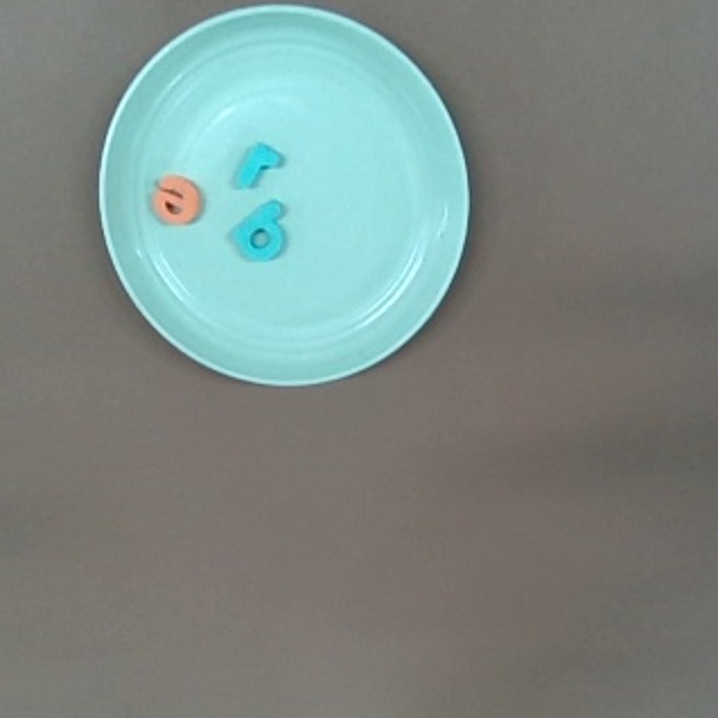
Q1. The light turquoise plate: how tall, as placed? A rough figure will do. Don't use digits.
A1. two centimetres

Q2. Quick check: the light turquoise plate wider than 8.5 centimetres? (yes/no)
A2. yes

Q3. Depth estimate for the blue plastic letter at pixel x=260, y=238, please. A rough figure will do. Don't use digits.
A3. fifty centimetres

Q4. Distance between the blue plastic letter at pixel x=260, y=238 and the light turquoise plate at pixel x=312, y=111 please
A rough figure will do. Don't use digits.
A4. seven centimetres

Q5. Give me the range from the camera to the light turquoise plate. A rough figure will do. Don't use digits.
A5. forty-seven centimetres

